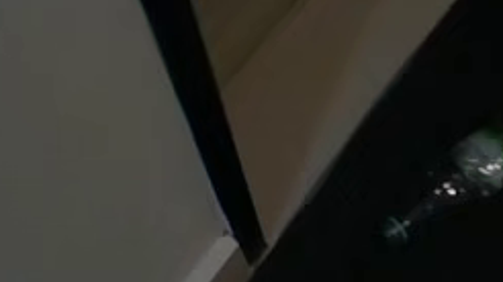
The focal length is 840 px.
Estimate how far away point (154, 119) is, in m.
0.50
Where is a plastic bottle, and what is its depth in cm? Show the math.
Location: (483, 164)
Edge pixels: (447, 157), (483, 197)
Span in pixels = √((483 - 447)² + (197 - 157)²) = 54 px
Real span ≈ 4.9 cm
Depth = focal length · real span / span in pixels = 840 · 4.9 / 54 = 76.2 cm
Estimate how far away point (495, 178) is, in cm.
75.5
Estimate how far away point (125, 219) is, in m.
0.54
